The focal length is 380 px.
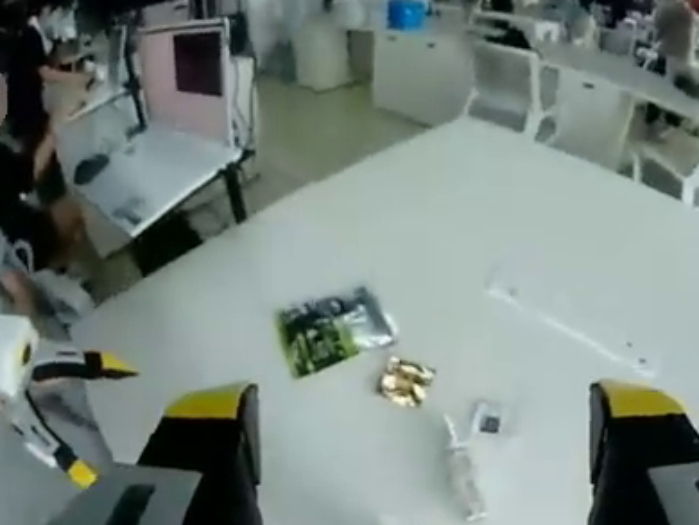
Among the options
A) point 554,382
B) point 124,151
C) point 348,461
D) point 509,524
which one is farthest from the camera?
point 124,151

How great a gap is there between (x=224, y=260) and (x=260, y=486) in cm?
40.1

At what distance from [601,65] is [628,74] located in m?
0.218

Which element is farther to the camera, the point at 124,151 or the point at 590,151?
the point at 590,151

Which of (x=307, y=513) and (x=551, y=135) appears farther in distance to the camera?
(x=551, y=135)

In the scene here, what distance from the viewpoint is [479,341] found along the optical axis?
0.495 metres

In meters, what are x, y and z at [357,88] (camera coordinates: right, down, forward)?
(0.034, -1.739, 3.550)

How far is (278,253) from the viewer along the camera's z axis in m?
0.665

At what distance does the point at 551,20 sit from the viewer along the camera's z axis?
3.846m

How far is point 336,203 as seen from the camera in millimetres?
774

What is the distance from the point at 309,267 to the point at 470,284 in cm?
26.3

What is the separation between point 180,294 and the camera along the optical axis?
602mm

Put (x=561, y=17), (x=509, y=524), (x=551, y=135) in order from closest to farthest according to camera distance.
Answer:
(x=509, y=524) → (x=551, y=135) → (x=561, y=17)

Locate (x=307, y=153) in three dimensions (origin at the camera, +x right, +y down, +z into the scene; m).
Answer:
(-0.299, -0.727, 2.487)

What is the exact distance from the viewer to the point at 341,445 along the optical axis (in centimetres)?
40.5

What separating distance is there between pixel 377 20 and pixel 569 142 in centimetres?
192.0

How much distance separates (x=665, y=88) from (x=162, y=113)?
9.453ft

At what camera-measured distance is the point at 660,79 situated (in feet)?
6.393

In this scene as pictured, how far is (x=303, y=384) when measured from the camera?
47.1 centimetres

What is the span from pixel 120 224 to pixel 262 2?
157.19 inches

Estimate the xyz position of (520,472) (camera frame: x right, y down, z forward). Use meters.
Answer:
(0.177, 0.243, 0.348)

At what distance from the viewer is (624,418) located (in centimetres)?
7.4

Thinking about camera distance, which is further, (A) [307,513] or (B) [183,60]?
(B) [183,60]
